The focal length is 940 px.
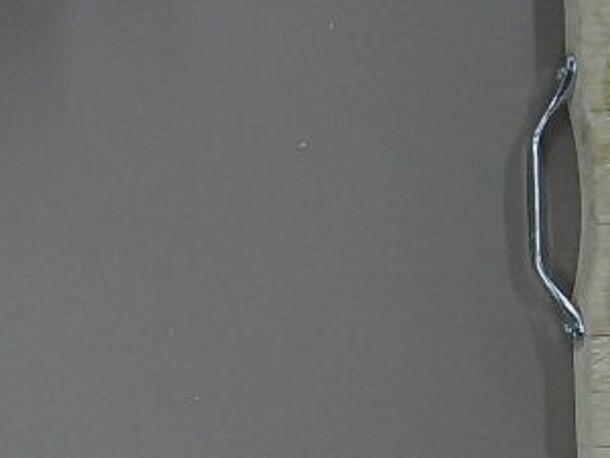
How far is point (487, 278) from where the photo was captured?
0.383m

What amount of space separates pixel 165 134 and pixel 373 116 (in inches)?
3.27

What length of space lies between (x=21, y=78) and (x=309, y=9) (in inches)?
4.54

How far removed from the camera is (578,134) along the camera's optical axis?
0.381 meters

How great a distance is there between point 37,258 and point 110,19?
97mm

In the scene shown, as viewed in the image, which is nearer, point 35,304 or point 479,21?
point 35,304

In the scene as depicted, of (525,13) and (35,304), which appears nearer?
(35,304)

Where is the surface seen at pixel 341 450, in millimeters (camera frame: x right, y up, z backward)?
(15, -89, -374)

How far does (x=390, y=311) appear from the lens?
1.241 feet

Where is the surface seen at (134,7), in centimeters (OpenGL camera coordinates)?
(-6.6, 8.6, -37.0)

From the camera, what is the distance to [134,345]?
36.6cm

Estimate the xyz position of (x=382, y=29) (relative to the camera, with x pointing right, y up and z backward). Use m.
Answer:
(0.031, 0.079, -0.381)

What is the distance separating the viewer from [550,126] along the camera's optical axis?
1.269 ft

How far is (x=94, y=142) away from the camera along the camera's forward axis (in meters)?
0.367

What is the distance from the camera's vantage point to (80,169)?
0.366 metres

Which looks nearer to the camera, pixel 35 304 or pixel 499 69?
pixel 35 304

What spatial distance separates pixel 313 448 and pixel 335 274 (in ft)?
0.231

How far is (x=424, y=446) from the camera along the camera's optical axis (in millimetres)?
378

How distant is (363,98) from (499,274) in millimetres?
90

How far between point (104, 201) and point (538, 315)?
18.0cm

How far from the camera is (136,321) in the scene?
14.42 inches
